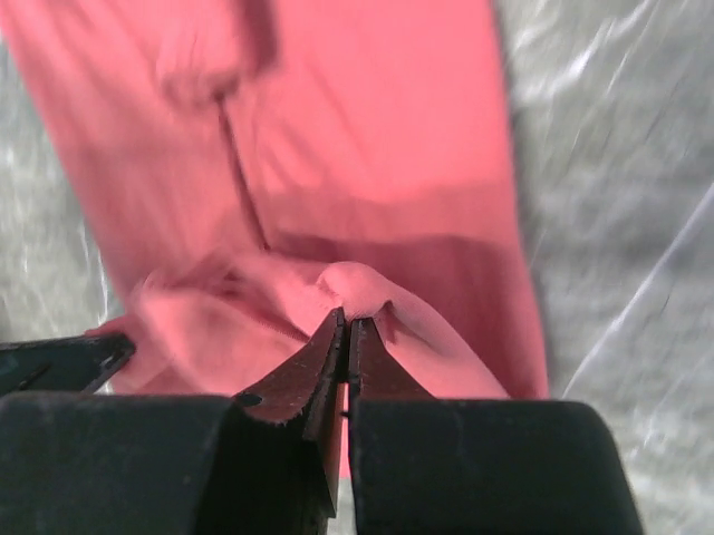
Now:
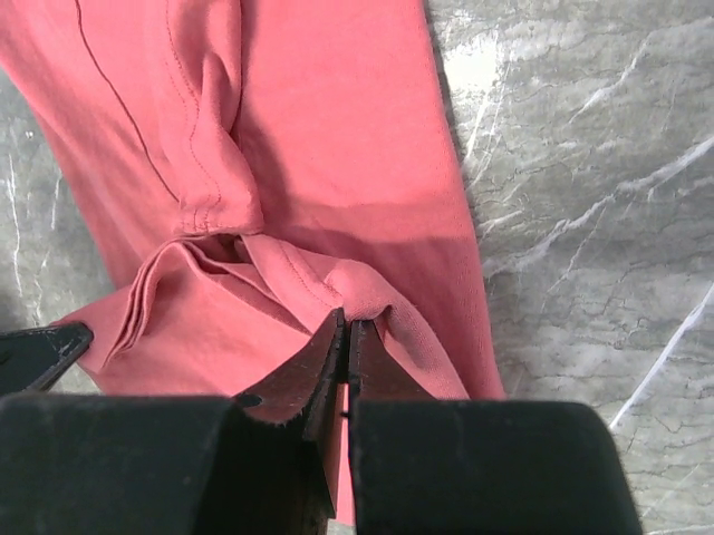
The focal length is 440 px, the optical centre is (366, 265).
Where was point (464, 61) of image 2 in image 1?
out of view
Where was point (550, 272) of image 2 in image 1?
[587, 96]
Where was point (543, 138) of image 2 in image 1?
out of view
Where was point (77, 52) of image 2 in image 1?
out of view
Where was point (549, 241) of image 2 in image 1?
[588, 55]
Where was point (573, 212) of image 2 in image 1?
[620, 12]
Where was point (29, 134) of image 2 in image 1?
out of view
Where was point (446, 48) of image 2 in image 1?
out of view
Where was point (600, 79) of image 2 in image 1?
out of view
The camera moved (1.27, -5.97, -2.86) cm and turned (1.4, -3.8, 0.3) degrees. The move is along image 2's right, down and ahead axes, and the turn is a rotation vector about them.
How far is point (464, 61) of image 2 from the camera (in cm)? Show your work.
In image 1: out of view, so can't triangulate
Estimated depth ≈ 16.3 cm
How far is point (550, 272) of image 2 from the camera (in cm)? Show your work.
In image 1: (587, 96)
Lens distortion: small
Without the rotation = (587, 96) rotated by (-1.4, 3.8, -0.3) degrees = (622, 101)
Parallax in y = 101 − 272 = -171 px
Pixels from centre = 101 − 265 = -164 px
Depth = (focal length × move down − pixels from centre × move ahead) / parallax = (440 × (-5.97) − (-164) × (-2.86)) / (-171) = (-2626.8 − 469.04) / (-171) = -3095.84 / (-171) = 18.1 cm
